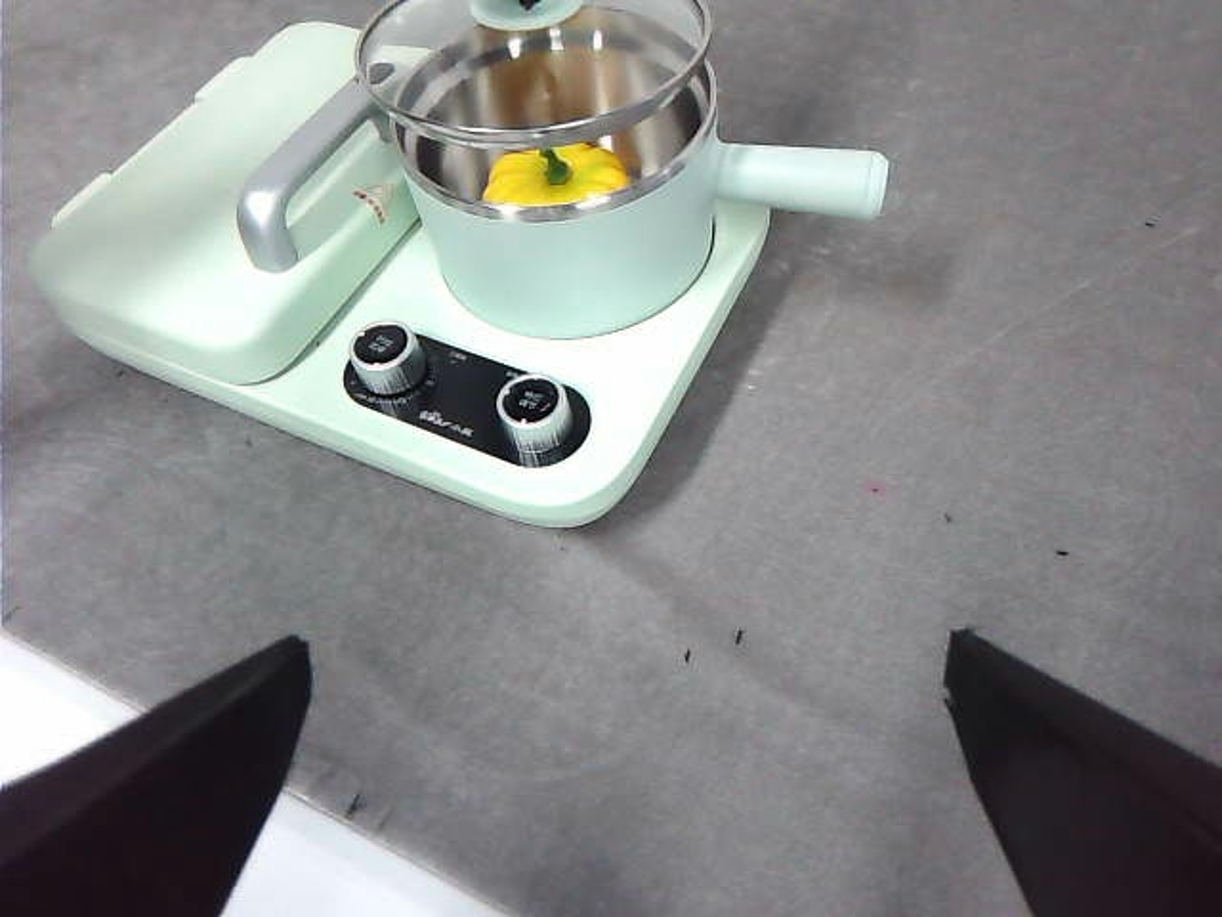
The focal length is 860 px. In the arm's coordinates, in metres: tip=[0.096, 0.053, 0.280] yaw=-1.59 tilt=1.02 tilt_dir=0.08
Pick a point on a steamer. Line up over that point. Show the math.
Steamer: at (564, 230)
Where the gripper would land: below the picture
Gap right in the picture: about -0.048 m
Gap up in the picture: about 0.260 m
Picture right, in the arm's axes = (cos(yaw), sin(yaw)) = (cos(-1.59), sin(-1.59)) = (-0.019, -1.000)
Picture up, in the arm's axes = (-sin(yaw), cos(yaw)) = (1.000, -0.019)
Move = gap right * picture right + gap up * picture up = -0.048 * (-0.019, -1.000) + 0.260 * (1.000, -0.019) = (0.261, 0.043) m
Goal = tip + move = (0.096, 0.053) + (0.261, 0.043) = (0.357, 0.096) m
Distance to move = sqrt(0.261^2 + 0.043^2) = 0.265 m
Lined up to begin with (within 0.02 m)? 0.265 >= 0.02, so no
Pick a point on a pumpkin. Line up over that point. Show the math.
Pumpkin: at (556, 176)
Where the gripper would land: below the picture
Gap right in the picture: about -0.053 m
Gap up in the picture: about 0.296 m
Picture right, in the arm's axes = (cos(yaw), sin(yaw)) = (cos(-1.59), sin(-1.59)) = (-0.019, -1.000)
Picture up, in the arm's axes = (-sin(yaw), cos(yaw)) = (1.000, -0.019)
Move = gap right * picture right + gap up * picture up = -0.053 * (-0.019, -1.000) + 0.296 * (1.000, -0.019) = (0.297, 0.047) m
Goal = tip + move = (0.096, 0.053) + (0.297, 0.047) = (0.393, 0.100) m
Distance to move = sqrt(0.297^2 + 0.047^2) = 0.301 m
Lined up to begin with (within 0.02 m)? 0.301 >= 0.02, so no
